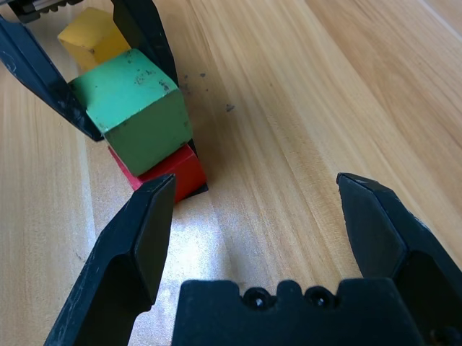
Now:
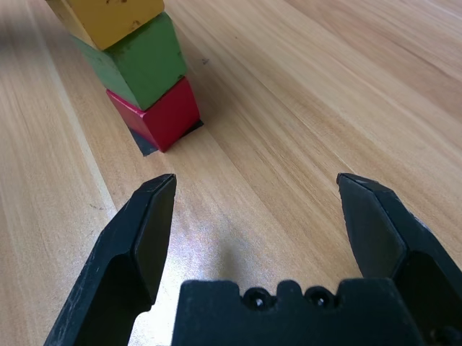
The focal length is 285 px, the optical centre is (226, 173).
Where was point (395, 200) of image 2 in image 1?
on the gripper
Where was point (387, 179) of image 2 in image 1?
hidden
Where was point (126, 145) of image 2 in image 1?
[125, 192]
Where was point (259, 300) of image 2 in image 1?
on the gripper
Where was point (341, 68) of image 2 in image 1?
[375, 153]
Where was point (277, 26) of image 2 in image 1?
[319, 76]
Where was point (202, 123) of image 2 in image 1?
[206, 188]
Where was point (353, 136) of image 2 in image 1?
hidden
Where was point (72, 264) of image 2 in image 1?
[45, 315]
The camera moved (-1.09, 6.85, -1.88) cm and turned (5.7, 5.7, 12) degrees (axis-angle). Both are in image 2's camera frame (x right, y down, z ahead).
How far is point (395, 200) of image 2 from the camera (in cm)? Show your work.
Match in image 1: it moves with the camera, so can't triangulate
Depth ≈ 9.4 cm
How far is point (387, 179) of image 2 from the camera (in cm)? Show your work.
Match in image 1: hidden, so can't triangulate
Depth ≈ 16.7 cm
